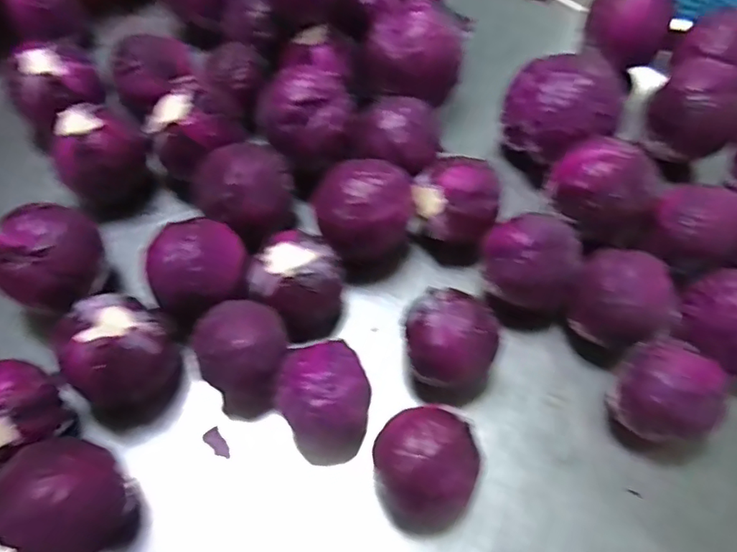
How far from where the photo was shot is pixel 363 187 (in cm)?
58.1

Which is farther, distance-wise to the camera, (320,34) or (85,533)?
(320,34)

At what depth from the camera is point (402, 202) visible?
1.972 ft

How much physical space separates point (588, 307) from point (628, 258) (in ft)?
0.209

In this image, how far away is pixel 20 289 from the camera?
0.553 metres

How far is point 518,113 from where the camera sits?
691mm

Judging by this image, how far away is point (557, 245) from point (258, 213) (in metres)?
0.327

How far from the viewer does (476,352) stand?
1.702ft

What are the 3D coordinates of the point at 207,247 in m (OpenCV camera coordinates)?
(-0.160, -0.024, 0.536)

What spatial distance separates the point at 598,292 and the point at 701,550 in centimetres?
26.7

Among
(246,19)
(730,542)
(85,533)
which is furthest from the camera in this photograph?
(246,19)

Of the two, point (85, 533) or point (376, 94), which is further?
point (376, 94)

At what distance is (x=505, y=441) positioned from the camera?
0.546 meters

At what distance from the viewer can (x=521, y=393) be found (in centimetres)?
57.0

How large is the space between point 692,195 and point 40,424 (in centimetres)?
72.0

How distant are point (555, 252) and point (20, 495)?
1.765ft

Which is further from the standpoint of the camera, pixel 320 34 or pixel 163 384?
pixel 320 34

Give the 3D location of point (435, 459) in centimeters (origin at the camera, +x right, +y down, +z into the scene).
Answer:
(5.6, 15.4, 42.7)

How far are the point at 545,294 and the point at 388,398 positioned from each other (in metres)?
0.208

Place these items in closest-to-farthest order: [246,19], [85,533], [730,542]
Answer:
[85,533] < [730,542] < [246,19]

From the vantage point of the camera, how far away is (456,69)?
2.424 ft

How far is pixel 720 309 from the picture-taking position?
0.529 m

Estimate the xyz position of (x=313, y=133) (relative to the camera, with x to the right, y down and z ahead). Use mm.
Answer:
(-64, -159, 639)
